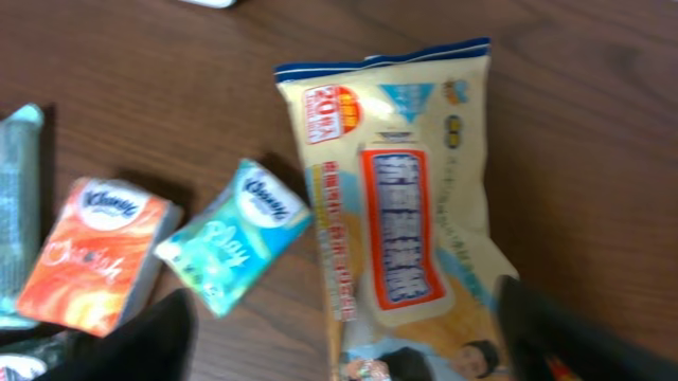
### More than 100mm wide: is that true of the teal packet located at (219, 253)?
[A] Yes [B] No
[B] No

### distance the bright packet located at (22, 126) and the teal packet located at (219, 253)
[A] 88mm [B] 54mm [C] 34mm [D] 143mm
[D] 143mm

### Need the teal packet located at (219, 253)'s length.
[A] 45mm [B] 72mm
[B] 72mm

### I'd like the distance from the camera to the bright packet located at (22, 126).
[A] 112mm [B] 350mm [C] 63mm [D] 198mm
[D] 198mm

